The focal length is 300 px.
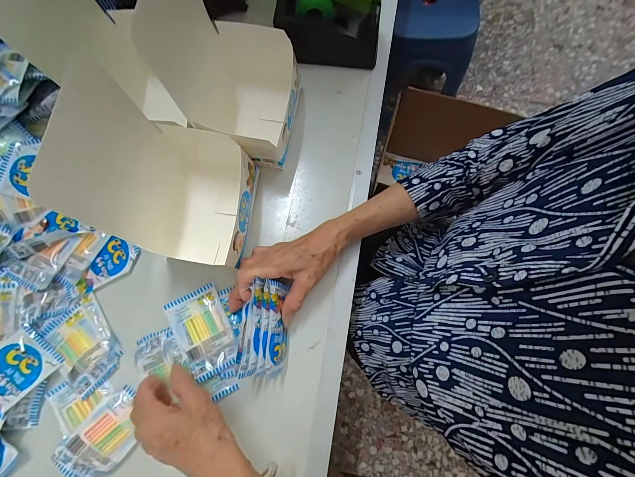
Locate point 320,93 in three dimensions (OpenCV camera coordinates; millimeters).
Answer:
(5, -231, 472)

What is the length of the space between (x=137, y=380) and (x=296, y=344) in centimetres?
19.9

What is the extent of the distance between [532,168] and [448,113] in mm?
481

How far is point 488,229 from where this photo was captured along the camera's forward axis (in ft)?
0.956

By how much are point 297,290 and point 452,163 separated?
0.245m

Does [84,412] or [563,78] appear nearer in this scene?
[84,412]

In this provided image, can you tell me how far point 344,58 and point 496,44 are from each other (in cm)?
123.3

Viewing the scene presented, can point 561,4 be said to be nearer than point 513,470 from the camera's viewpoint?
No

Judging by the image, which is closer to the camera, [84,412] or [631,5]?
[84,412]

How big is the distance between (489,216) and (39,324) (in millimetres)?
549

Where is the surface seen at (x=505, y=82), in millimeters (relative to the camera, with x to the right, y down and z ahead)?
(780, -646, 1227)

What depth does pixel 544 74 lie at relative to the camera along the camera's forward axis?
1232 mm

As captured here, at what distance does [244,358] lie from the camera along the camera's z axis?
31.5cm

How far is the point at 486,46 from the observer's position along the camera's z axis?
1268mm

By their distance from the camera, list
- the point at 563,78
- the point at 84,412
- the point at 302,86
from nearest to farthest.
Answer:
the point at 84,412, the point at 302,86, the point at 563,78

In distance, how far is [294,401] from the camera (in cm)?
36.2

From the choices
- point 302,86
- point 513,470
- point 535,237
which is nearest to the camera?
point 513,470

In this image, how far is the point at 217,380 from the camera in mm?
361

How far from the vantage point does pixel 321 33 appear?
0.421m

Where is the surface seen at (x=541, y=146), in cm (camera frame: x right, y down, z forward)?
(21.3, -8.7, 28.2)

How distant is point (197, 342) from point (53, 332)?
18.5 centimetres

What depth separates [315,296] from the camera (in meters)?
0.385

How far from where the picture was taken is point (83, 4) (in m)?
0.351
